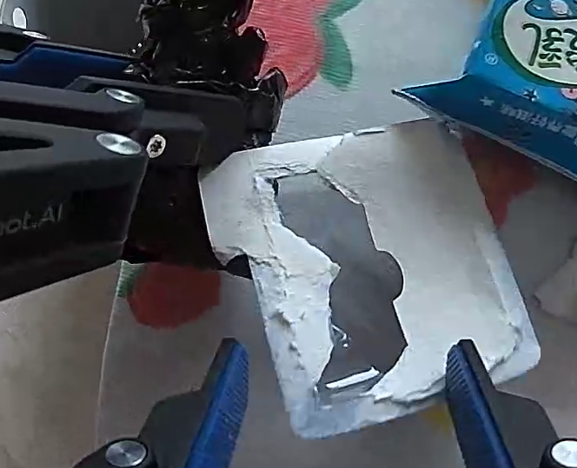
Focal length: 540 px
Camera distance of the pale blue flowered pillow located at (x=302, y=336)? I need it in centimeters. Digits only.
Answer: Not in frame
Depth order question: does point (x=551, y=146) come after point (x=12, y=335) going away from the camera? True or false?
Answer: False
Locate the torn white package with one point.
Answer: (x=390, y=270)
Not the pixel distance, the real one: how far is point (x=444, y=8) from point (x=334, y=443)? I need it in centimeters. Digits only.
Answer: 15.8
